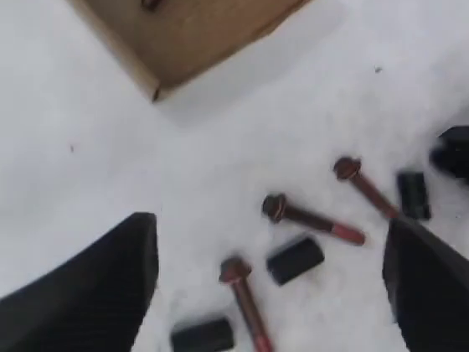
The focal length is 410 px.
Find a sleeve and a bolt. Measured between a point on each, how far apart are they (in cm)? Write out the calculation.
Sleeve: at (295, 259), depth ≈ 24.8 cm
Bolt: at (314, 220), depth ≈ 26.2 cm
Difference in the image plane ≈ 2.4 cm
Depth difference = 26.2 - 24.8 = 1.4 cm
Total distance = sqrt(difference in the image plane^2 + depth difference^2) = sqrt(2.4^2 + 1.4^2) = 2.8 cm
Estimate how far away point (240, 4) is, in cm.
27.8
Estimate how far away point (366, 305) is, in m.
0.275
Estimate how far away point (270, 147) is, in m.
0.270
